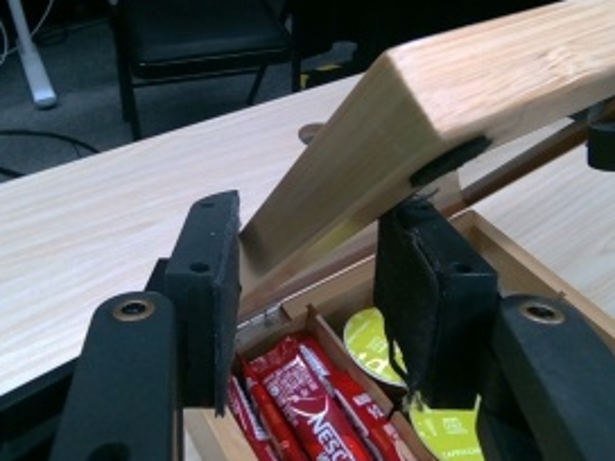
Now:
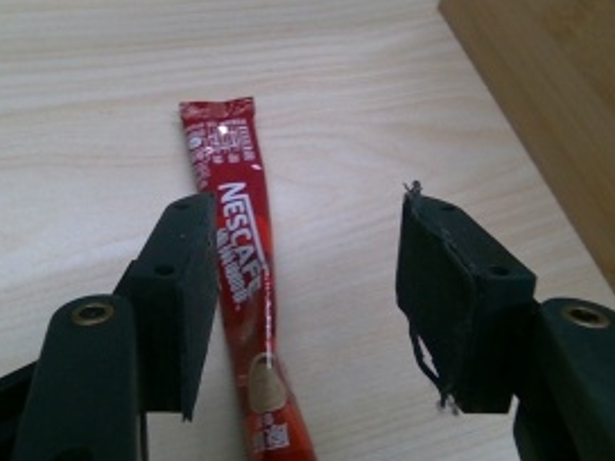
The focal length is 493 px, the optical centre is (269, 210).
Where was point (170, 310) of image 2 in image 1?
on the gripper
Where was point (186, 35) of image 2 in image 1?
out of view
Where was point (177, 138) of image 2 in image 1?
out of view
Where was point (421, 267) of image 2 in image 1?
on the gripper
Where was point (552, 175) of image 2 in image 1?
out of view
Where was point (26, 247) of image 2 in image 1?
out of view
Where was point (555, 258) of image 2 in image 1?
out of view
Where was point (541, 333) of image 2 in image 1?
on the gripper
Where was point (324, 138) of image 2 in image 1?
out of view
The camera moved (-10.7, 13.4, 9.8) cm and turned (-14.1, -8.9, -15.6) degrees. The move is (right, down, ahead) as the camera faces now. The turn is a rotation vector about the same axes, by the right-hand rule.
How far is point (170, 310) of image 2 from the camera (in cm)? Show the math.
In image 1: it moves with the camera, so can't triangulate
Depth: about 7.5 cm
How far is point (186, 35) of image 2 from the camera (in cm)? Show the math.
In image 1: out of view, so can't triangulate
Depth: about 20.4 cm
